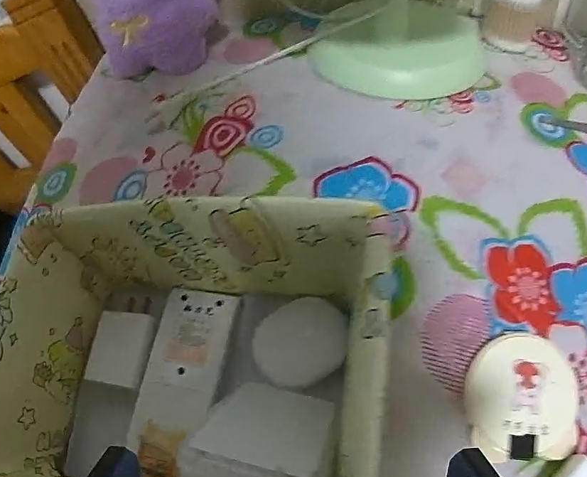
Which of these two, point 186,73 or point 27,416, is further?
point 186,73

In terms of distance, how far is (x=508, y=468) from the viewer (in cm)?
20.0

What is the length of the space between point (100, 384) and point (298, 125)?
253 mm

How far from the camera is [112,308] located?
0.906ft

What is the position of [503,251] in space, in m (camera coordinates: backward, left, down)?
(-0.273, -0.141, 0.003)

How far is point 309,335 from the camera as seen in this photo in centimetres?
23.3

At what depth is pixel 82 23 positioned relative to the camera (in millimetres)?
464

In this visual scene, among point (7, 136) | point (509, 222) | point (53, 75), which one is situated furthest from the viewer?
point (7, 136)

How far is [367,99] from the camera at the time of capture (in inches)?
14.56

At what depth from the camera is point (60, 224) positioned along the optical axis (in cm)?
22.2

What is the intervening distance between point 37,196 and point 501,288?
41.1 cm

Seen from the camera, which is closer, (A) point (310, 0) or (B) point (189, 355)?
(B) point (189, 355)

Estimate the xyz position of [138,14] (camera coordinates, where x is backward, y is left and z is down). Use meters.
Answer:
(-0.378, 0.149, -0.231)

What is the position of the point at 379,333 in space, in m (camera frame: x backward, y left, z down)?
(-0.158, -0.032, 0.034)

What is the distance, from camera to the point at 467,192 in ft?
0.99

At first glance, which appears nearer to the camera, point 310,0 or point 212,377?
point 212,377

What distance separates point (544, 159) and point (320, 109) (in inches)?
7.53

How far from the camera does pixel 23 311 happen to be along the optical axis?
0.21m

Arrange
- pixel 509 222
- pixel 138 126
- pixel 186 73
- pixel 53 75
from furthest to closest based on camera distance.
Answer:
pixel 53 75 → pixel 186 73 → pixel 138 126 → pixel 509 222

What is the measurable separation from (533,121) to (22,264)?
15.65 inches

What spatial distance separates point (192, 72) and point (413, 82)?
22.5 centimetres

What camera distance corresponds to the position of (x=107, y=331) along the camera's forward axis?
25.0 centimetres

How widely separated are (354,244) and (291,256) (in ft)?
0.11
